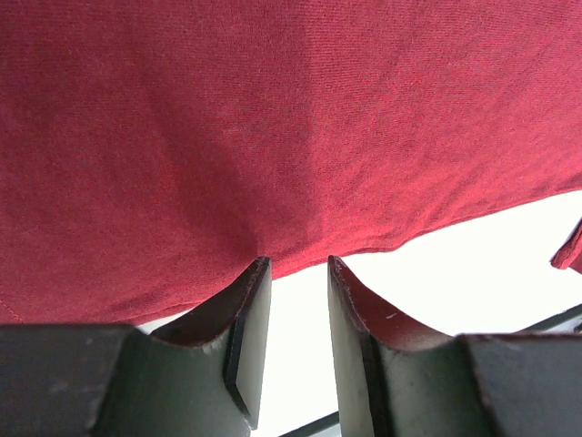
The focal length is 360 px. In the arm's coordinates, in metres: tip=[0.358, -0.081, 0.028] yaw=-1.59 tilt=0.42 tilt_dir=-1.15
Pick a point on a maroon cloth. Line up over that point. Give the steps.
Maroon cloth: pixel (185, 140)
Spot straight below the gripper: (289, 248)
Gap right in the picture ~ -0.033 m
Gap up in the picture ~ 0.061 m
Picture right, in the arm's axes = (cos(yaw), sin(yaw)) = (cos(-1.59), sin(-1.59)) = (-0.019, -1.000)
Picture up, in the arm's axes = (-sin(yaw), cos(yaw)) = (1.000, -0.019)
Move = gap right * picture right + gap up * picture up = -0.033 * (-0.019, -1.000) + 0.061 * (1.000, -0.019) = (0.062, 0.032) m
New position = tip + move = (0.358, -0.081) + (0.062, 0.032) = (0.420, -0.049) m
Length of the move = sqrt(0.062**2 + 0.032**2) = 0.070 m
Lined up already (within 0.02 m)? 0.070 >= 0.02, so no
